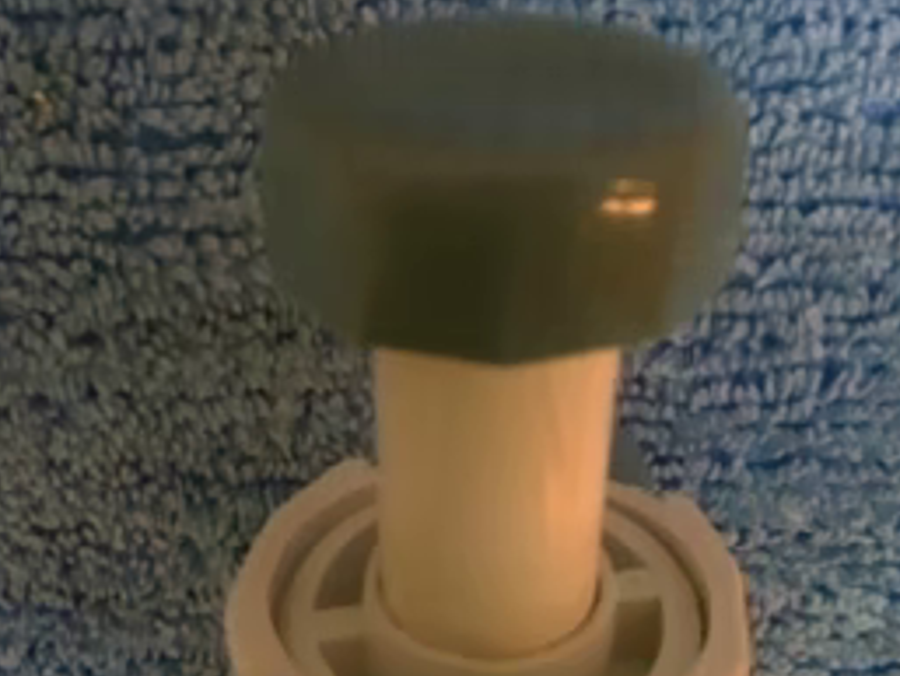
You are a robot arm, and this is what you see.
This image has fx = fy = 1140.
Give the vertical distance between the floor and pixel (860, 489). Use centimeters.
Approximately 0.0 centimeters
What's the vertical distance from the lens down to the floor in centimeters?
Approximately 9.0 centimeters
